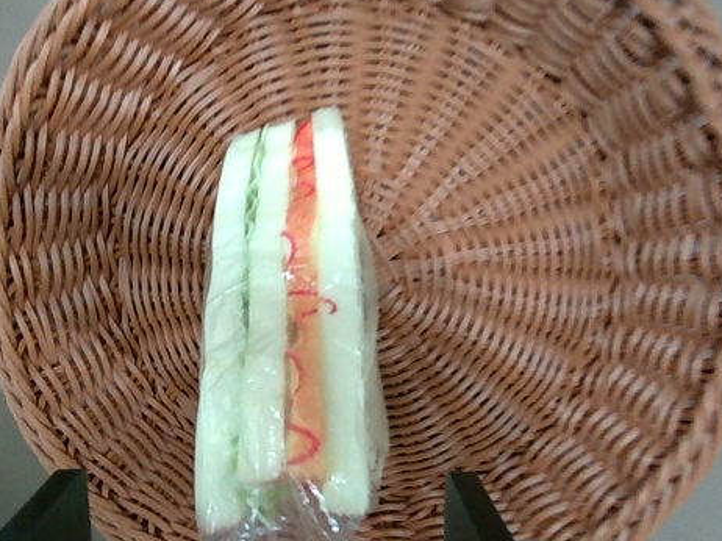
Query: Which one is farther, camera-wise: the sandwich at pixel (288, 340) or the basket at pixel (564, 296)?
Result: The basket.
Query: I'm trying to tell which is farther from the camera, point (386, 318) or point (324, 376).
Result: Point (386, 318).
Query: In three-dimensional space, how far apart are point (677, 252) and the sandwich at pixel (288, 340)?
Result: 155 millimetres.
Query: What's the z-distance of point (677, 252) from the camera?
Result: 236 millimetres.
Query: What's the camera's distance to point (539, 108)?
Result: 251 millimetres.
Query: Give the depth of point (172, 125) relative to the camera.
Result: 259 millimetres.
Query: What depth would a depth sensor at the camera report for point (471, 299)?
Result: 263 millimetres.
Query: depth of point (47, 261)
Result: 243 millimetres.
